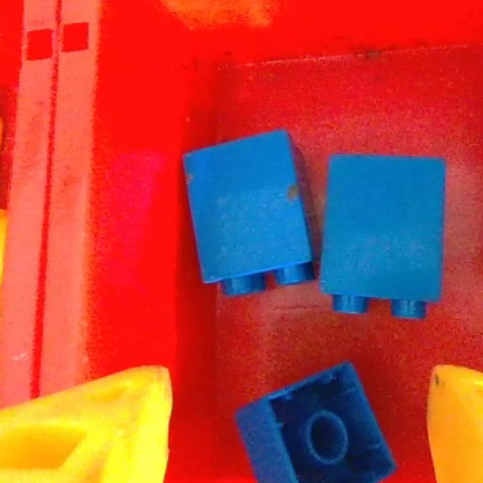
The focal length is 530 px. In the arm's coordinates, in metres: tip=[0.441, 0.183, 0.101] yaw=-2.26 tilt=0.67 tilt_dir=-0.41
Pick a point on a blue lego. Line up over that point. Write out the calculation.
Blue lego: pixel (318, 453)
Going straight down, the gripper lands at: (353, 347)
Gap right in the picture ≈ -0.006 m
Gap up in the picture ≈ -0.024 m
Picture right, in the arm's axes = (cos(yaw), sin(yaw)) = (cos(-2.26), sin(-2.26)) = (-0.636, -0.772)
Picture up, in the arm's axes = (-sin(yaw), cos(yaw)) = (0.772, -0.636)
Move = gap right * picture right + gap up * picture up = -0.006 * (-0.636, -0.772) + (-0.024) * (0.772, -0.636) = (-0.015, 0.020) m
New position = tip + move = (0.441, 0.183) + (-0.015, 0.020) = (0.426, 0.203) m
Length of the move = sqrt((-0.015)^2 + 0.020^2) = 0.025 m
Lined up before moving (within 0.02 m)? 0.025 >= 0.02, so no
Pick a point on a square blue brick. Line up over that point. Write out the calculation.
Square blue brick: pixel (243, 186)
Going straight down, the gripper lands at: (353, 347)
Gap right in the picture ≈ -0.025 m
Gap up in the picture ≈ 0.046 m
Picture right, in the arm's axes = (cos(yaw), sin(yaw)) = (cos(-2.26), sin(-2.26)) = (-0.636, -0.772)
Picture up, in the arm's axes = (-sin(yaw), cos(yaw)) = (0.772, -0.636)
Move = gap right * picture right + gap up * picture up = -0.025 * (-0.636, -0.772) + 0.046 * (0.772, -0.636) = (0.051, -0.010) m
New position = tip + move = (0.441, 0.183) + (0.051, -0.010) = (0.492, 0.173) m
Length of the move = sqrt(0.051^2 + (-0.010)^2) = 0.052 m
Lined up before moving (within 0.02 m)? 0.052 >= 0.02, so no
